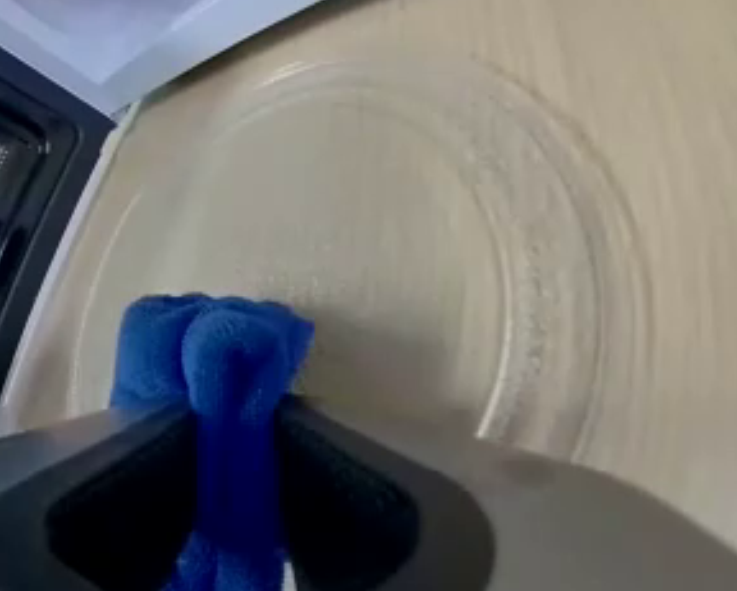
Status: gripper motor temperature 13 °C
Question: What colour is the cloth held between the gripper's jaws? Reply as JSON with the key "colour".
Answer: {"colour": "blue"}

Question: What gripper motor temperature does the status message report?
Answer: The reported gripper motor temperature is 13 °C.

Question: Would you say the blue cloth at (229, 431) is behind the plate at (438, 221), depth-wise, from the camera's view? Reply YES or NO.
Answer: NO

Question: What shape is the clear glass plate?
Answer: Round, like a disc

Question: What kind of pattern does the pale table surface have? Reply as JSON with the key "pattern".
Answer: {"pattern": "wood grain"}

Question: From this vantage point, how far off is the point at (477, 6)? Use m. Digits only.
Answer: 0.142

